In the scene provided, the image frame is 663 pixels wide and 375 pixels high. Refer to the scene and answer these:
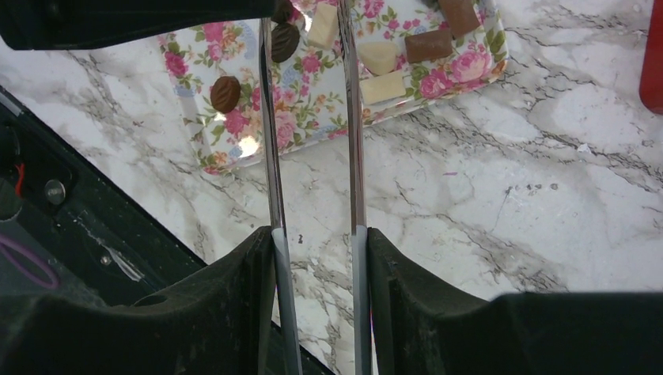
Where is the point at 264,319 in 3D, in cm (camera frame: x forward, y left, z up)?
(11.8, 2.3, -4.5)

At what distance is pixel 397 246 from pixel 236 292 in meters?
0.25

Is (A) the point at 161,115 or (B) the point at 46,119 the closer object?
(A) the point at 161,115

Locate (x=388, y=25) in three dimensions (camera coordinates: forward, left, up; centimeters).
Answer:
(29.7, -5.0, 14.0)

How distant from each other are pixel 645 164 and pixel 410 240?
194mm

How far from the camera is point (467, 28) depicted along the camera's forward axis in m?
0.27

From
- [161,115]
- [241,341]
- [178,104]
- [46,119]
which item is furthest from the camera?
[46,119]

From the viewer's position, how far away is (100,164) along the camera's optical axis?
0.39 meters

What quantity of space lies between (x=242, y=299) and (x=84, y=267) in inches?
16.91

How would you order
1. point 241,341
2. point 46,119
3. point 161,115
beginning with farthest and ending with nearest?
point 46,119 → point 161,115 → point 241,341

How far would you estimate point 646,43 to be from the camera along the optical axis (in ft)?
0.84

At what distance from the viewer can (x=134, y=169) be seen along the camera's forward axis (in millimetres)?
383

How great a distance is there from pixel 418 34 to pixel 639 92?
0.579ft

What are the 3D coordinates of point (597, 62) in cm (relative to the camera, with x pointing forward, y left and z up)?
(26.6, -21.0, 9.9)

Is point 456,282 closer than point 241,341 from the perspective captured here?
No

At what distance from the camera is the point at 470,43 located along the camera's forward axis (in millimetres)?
284

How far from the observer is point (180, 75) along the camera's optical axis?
34.7cm

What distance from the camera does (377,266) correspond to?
102 mm

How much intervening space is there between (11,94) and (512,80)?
0.55 meters

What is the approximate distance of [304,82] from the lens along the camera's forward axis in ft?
1.05

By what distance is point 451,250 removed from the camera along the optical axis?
0.31 meters

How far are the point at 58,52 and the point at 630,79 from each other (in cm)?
56.2

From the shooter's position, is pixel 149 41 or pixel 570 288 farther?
pixel 149 41
